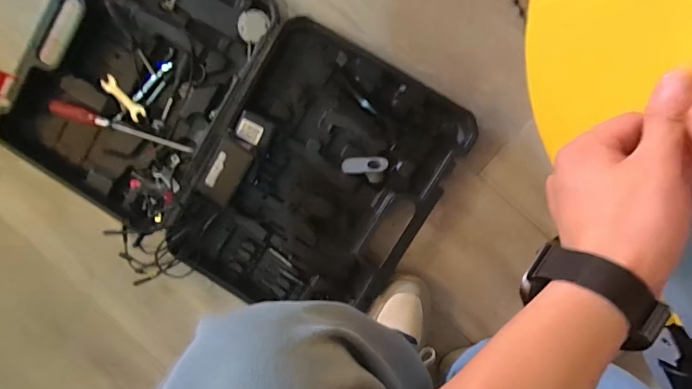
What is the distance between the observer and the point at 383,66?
60.6cm

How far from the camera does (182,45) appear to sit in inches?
25.24

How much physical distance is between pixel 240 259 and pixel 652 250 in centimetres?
55.8

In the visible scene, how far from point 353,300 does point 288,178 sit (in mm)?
213

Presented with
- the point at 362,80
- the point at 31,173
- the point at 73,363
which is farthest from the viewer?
the point at 31,173

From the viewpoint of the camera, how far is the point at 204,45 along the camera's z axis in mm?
637

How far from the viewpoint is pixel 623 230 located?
0.212 metres

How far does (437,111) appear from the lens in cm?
60.8

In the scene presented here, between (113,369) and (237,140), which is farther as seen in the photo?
(113,369)

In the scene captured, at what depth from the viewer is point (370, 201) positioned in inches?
24.62

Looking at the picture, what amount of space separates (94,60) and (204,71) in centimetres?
18.5

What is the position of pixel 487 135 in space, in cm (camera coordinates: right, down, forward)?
(21.5, -8.9, 62.3)

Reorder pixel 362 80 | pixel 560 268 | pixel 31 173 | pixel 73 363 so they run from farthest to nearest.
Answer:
pixel 31 173 > pixel 73 363 > pixel 362 80 > pixel 560 268

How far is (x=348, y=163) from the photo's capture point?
0.625 meters

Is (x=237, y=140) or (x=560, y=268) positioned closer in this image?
(x=560, y=268)

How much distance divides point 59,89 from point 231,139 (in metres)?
0.299

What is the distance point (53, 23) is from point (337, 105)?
18.34 inches

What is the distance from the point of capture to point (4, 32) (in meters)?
0.745

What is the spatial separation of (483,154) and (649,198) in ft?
1.393

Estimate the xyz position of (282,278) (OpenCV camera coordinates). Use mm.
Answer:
(-101, 134, 655)

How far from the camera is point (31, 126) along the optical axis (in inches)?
24.83

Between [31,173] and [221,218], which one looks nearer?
[221,218]

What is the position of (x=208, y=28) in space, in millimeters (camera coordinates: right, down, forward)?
(-212, -257, 634)
